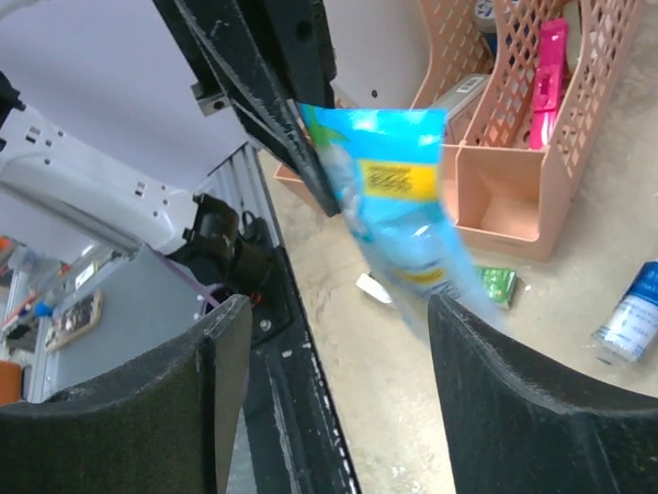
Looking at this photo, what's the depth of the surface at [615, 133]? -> roughly 45.6 centimeters
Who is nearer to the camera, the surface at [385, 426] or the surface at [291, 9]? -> the surface at [291, 9]
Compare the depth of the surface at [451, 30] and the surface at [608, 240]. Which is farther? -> the surface at [451, 30]
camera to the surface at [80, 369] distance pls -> roughly 82.8 centimeters
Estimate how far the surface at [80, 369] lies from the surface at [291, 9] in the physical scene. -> roughly 81.5 centimeters
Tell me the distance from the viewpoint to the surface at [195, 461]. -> roughly 9.1 centimeters
